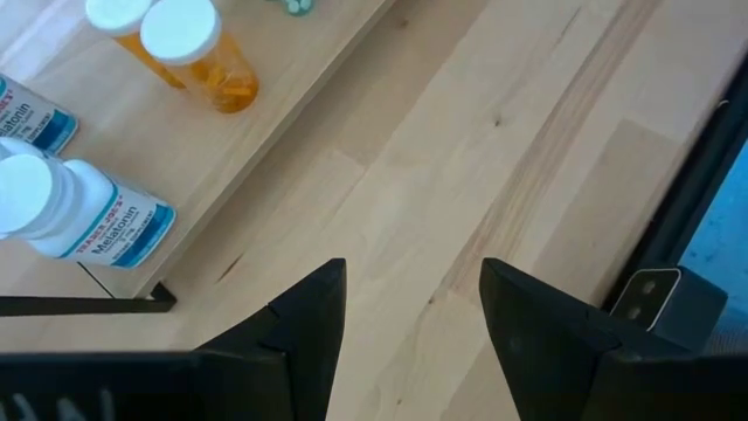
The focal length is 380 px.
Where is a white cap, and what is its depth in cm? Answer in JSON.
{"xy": [180, 29], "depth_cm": 20.9}
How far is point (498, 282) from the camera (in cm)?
9.1
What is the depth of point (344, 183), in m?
0.295
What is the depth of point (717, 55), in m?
0.291
